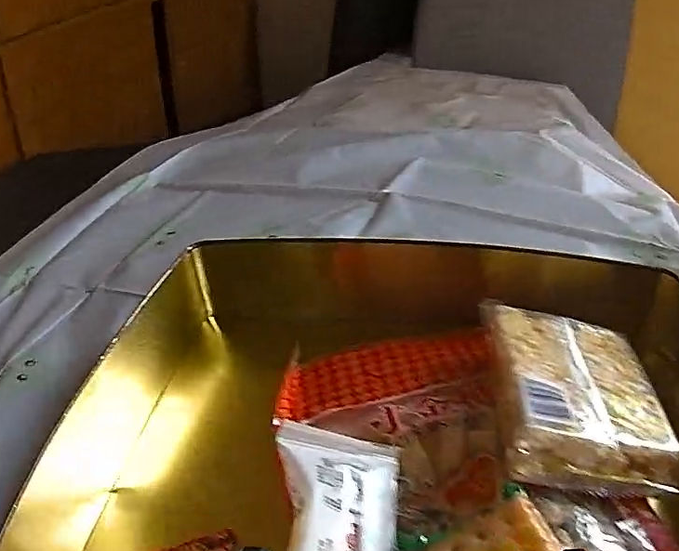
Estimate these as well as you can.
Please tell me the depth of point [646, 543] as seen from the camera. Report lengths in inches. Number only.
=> 6.8
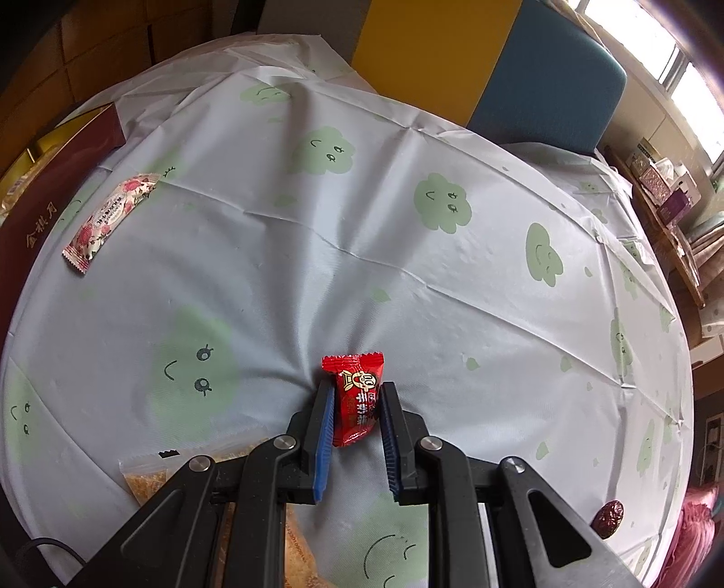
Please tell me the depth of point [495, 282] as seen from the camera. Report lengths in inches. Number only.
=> 6.4
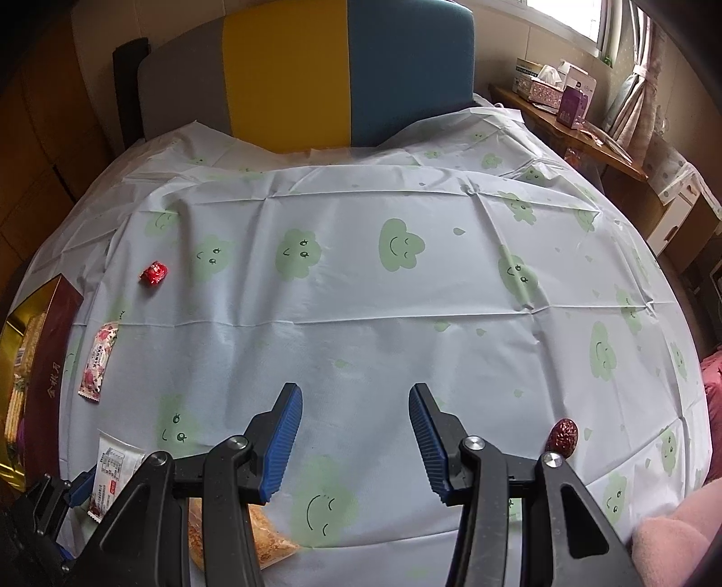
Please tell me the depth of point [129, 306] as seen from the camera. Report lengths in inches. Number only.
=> 8.7
